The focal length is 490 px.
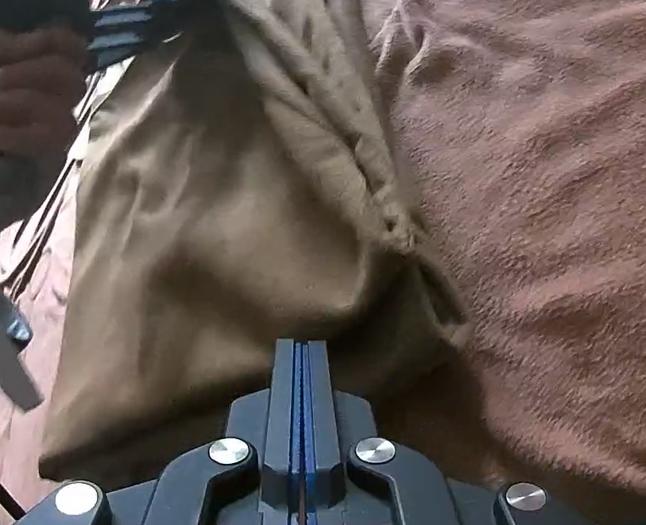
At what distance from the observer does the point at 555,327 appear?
0.459 feet

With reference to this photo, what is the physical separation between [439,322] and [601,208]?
6.4 centimetres

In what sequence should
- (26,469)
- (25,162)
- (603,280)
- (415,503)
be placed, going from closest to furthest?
(415,503), (603,280), (25,162), (26,469)

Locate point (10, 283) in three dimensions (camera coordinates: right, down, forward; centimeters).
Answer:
(-36.3, 2.9, 50.9)

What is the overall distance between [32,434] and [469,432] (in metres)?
0.35

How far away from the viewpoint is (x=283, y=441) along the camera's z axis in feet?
0.29

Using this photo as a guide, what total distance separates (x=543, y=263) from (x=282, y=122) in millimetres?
117

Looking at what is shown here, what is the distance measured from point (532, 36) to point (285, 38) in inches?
4.42

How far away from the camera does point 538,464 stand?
129mm

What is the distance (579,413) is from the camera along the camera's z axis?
0.13m

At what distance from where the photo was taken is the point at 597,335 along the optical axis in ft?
0.43

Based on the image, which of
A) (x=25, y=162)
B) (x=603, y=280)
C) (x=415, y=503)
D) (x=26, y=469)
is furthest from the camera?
(x=26, y=469)

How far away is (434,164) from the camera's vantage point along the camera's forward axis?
7.56 inches

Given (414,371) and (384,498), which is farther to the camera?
(414,371)

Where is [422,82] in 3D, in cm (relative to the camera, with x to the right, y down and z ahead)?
(4.5, -7.9, 21.2)

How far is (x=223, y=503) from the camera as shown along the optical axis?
78 millimetres

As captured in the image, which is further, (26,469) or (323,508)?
(26,469)

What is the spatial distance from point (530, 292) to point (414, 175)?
0.232ft

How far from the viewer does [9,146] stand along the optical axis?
0.565ft

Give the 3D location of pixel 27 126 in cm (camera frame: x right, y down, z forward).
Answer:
(-12.4, -5.6, 18.0)

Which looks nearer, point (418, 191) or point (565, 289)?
point (565, 289)

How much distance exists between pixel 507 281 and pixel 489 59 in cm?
9.9

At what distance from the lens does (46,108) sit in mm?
186
